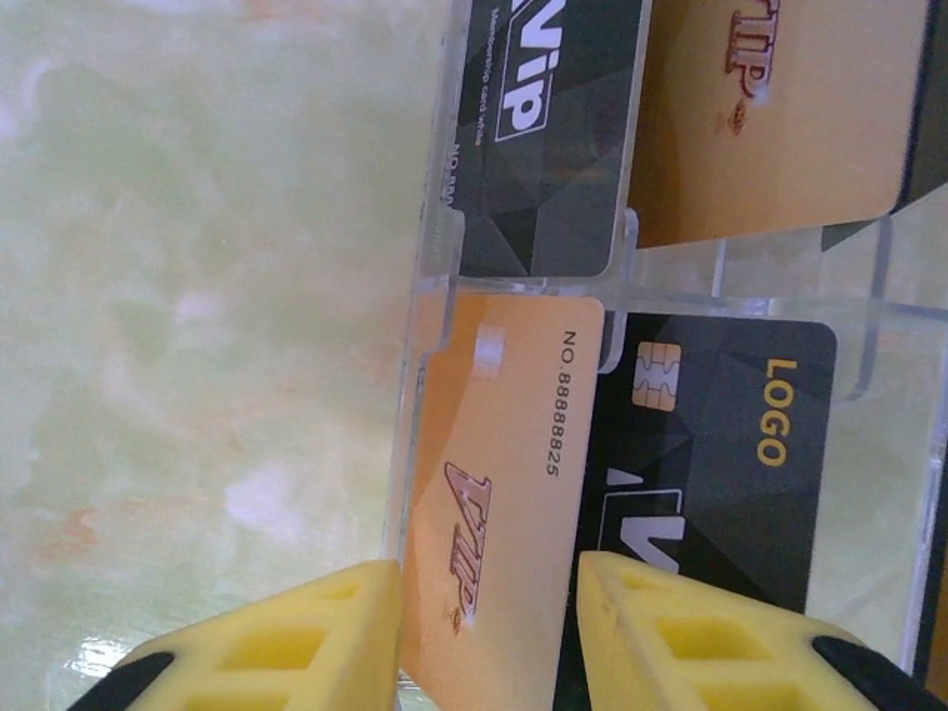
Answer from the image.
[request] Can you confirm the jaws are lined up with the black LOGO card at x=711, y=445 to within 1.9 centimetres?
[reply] nope
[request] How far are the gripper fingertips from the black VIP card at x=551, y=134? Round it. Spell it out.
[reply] eight centimetres
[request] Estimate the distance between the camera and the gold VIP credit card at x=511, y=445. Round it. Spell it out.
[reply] ten centimetres
